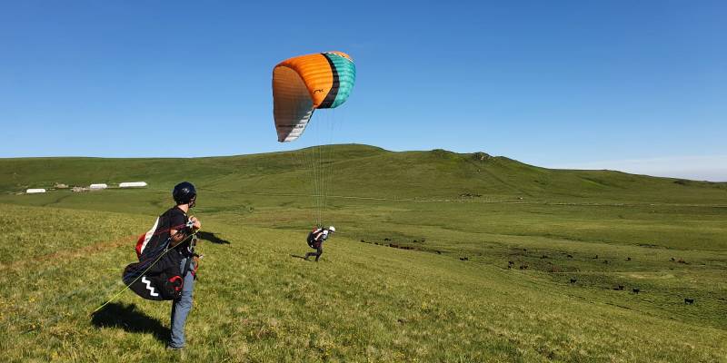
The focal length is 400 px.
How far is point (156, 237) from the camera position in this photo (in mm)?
7242

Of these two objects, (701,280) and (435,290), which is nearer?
(435,290)

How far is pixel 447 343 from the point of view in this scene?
10.6 metres

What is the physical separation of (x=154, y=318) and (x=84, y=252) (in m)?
7.54

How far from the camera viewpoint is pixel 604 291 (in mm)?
29125

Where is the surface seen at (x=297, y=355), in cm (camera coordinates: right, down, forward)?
(-134, 355, 822)

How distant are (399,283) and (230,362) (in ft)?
40.0

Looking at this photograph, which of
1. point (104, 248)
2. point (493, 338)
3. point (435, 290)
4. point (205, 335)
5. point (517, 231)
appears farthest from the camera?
point (517, 231)

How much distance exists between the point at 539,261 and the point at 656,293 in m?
11.7

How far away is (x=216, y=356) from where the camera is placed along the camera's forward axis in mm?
7578

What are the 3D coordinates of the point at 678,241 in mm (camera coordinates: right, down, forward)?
(41603, 7984, 53219)

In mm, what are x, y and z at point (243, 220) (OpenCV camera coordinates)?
(-21787, 7041, 73438)

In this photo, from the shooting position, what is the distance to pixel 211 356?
7.58 meters

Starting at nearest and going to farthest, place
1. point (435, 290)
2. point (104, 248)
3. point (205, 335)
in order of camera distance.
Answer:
point (205, 335) < point (104, 248) < point (435, 290)

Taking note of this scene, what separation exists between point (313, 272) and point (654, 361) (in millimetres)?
12125

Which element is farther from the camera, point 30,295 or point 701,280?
point 701,280

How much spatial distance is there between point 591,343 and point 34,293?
51.7 ft

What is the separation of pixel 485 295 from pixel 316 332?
1439cm

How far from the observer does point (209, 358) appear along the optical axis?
7465mm

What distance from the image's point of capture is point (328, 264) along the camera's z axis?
21.4 metres

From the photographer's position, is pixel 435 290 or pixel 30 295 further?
pixel 435 290

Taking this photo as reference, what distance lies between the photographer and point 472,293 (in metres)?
21.5

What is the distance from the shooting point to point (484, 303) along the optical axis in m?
17.9
